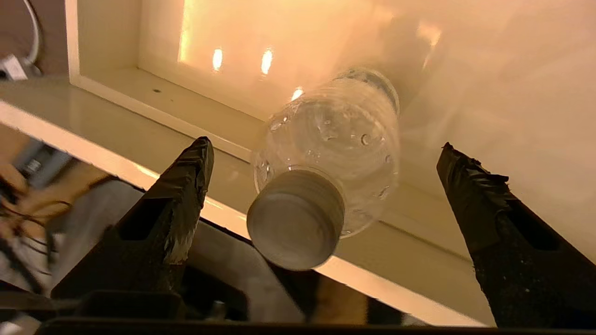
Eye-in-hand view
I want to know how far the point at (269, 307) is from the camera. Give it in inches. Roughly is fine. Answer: 18
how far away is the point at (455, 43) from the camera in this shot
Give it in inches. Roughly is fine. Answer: 9
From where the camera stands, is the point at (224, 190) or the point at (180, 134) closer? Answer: point at (224, 190)
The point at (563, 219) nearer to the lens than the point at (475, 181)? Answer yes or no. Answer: No
